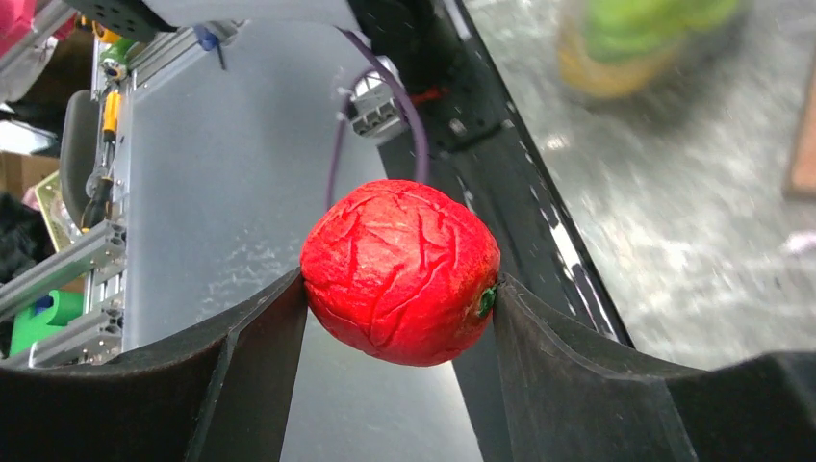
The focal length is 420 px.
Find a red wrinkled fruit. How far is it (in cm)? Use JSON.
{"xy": [400, 252], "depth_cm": 12.5}
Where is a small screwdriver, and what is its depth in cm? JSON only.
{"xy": [97, 209], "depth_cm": 59.9}
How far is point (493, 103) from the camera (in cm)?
37.0
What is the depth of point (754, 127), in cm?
28.4
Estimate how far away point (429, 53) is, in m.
0.36
